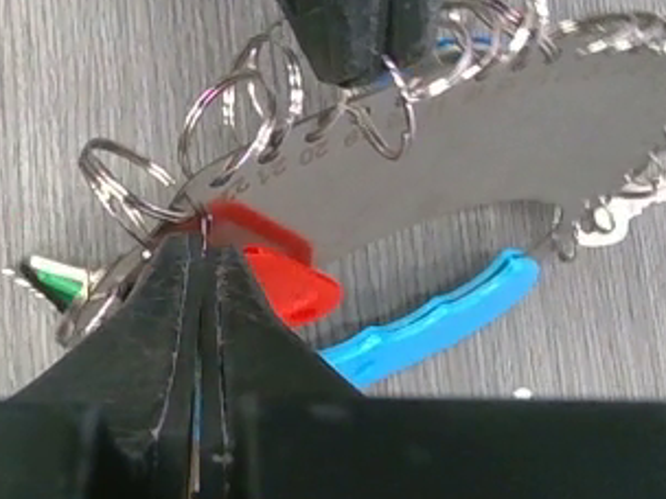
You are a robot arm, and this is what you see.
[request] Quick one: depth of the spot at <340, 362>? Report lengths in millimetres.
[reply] 253 mm
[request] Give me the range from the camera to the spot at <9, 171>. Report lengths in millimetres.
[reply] 240 mm
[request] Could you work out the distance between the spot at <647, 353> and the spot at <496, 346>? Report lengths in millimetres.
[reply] 51 mm
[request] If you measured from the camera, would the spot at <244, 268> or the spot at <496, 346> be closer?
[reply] The spot at <244, 268>
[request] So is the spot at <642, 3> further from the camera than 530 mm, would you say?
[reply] No
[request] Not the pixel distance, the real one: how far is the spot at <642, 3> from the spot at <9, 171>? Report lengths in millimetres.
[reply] 214 mm
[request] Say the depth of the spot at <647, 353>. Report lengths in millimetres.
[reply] 290 mm
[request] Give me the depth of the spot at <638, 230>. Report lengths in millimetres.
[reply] 291 mm
